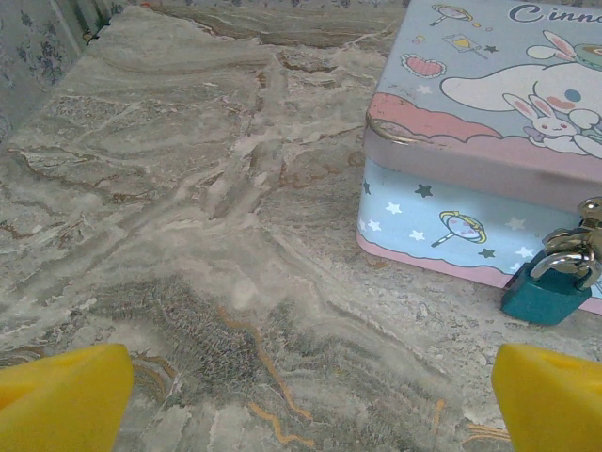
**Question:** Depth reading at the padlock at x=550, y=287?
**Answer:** Approx. 14.4 cm

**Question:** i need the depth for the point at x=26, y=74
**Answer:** Approx. 34.6 cm

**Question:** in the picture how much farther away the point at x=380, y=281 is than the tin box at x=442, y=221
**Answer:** Approx. 2.7 cm

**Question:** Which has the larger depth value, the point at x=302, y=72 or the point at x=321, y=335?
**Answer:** The point at x=302, y=72

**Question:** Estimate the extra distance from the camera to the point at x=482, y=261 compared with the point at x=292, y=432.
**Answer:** Approx. 2.3 cm

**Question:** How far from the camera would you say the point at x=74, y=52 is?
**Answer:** Approx. 40.7 cm

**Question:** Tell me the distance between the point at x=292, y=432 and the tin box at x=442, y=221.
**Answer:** Approx. 10.1 cm

